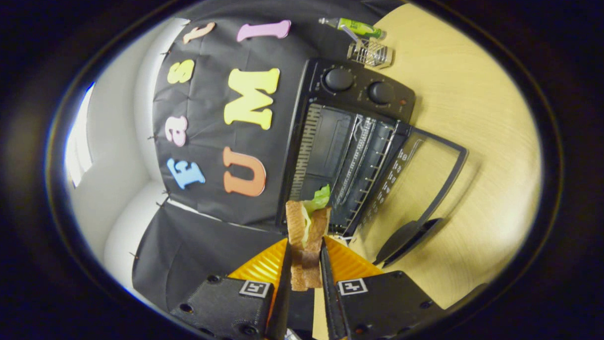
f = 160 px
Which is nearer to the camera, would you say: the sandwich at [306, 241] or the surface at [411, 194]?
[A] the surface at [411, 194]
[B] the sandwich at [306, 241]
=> B
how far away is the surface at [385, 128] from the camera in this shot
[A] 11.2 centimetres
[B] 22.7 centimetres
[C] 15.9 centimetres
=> B
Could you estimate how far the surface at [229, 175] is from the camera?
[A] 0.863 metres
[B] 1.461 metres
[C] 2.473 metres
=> A
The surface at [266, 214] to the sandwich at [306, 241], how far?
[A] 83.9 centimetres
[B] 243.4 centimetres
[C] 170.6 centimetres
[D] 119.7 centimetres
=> A
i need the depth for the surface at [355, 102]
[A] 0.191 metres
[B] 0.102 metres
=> A
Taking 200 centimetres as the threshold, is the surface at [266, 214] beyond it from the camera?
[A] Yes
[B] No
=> B
